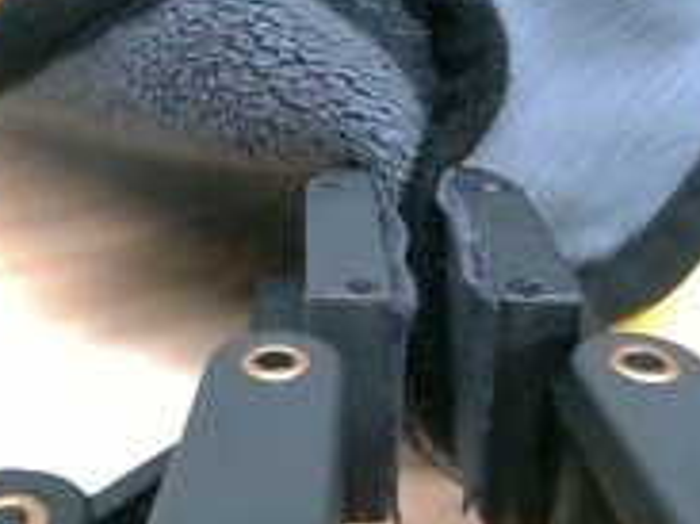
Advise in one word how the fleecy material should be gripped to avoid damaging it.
Gently

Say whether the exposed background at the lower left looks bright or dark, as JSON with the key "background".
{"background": "bright"}

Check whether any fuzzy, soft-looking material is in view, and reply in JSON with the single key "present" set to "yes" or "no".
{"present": "yes"}

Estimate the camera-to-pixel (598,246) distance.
11.0 centimetres.

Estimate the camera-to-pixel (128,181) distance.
15.0 centimetres.

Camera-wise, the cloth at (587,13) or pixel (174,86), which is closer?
Pixel (174,86).

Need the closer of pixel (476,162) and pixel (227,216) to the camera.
Pixel (476,162).

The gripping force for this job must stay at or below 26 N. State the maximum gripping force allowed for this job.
26 N

